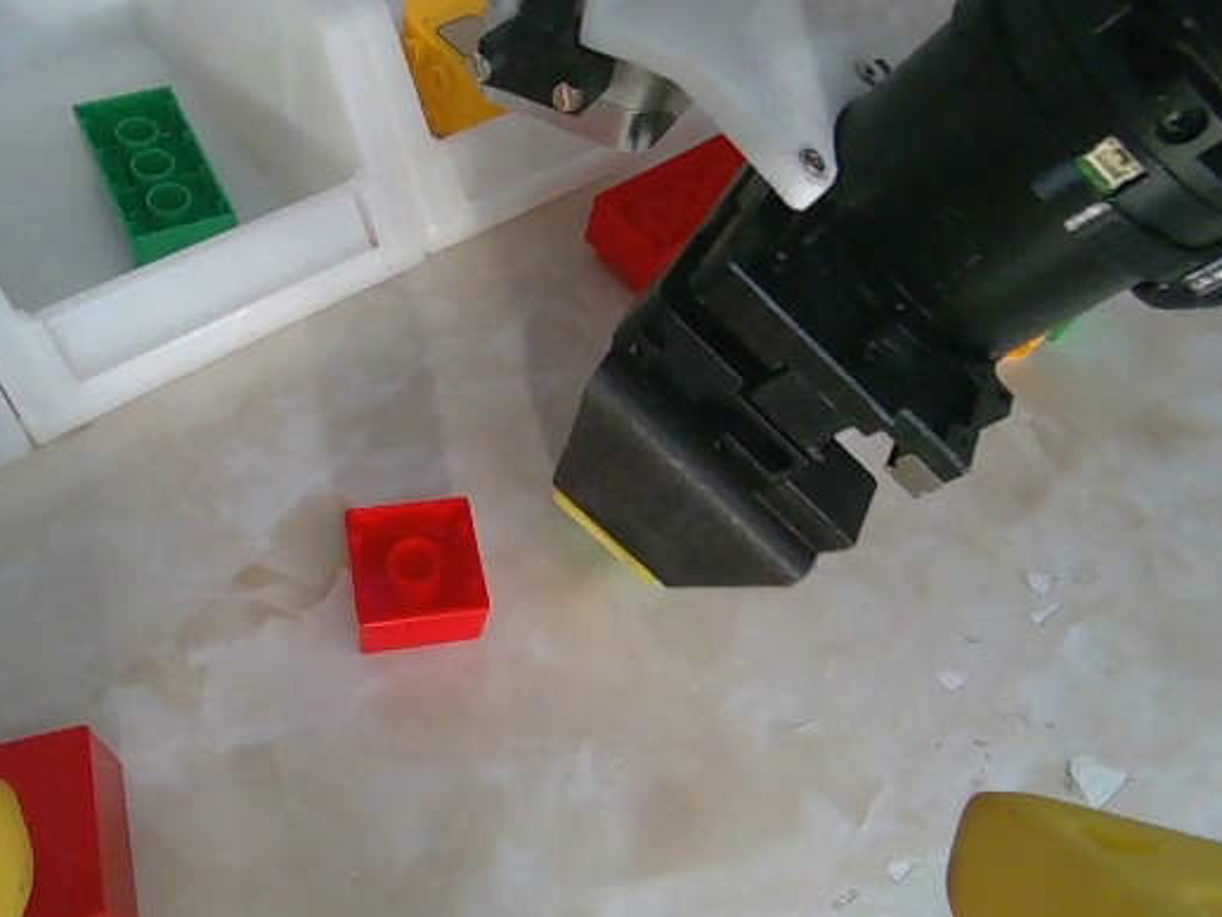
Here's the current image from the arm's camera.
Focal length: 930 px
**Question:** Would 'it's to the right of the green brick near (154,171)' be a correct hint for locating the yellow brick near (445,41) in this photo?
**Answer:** yes

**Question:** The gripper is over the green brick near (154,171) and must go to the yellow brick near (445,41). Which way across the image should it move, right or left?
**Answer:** right

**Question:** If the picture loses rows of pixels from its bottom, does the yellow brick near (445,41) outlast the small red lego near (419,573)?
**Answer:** yes

